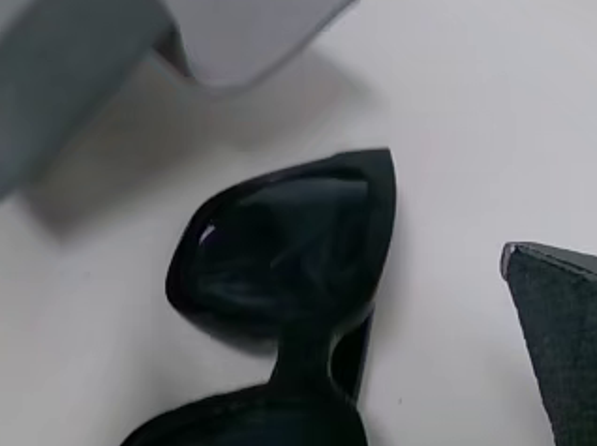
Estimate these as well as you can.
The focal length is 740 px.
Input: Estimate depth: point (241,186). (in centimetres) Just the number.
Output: 19.1
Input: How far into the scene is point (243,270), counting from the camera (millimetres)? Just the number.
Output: 165
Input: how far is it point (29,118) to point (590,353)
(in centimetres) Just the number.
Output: 11.4
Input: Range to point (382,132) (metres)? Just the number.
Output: 0.233
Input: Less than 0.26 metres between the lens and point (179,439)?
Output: Yep
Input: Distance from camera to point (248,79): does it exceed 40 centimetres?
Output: Nope
